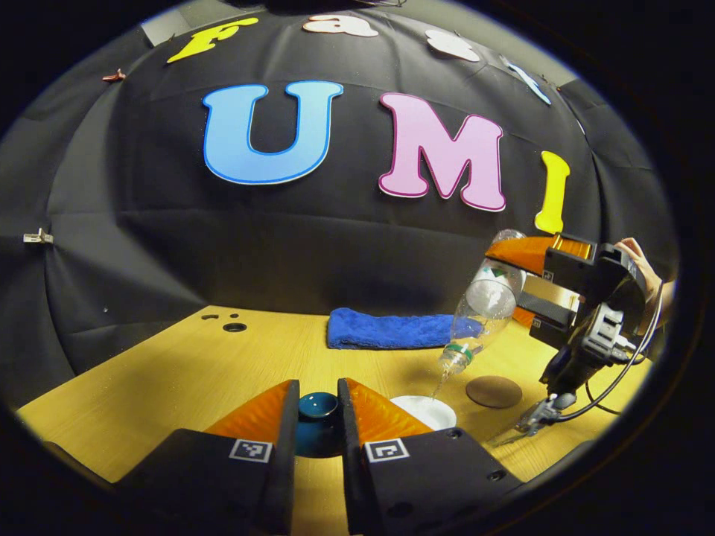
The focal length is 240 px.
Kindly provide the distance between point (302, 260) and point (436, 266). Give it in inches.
12.3 inches

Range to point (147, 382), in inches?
7.3 inches

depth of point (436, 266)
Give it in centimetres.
54.3 centimetres

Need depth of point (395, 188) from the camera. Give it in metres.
0.470 metres

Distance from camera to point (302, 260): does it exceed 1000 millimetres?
no

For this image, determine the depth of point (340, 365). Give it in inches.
13.9 inches

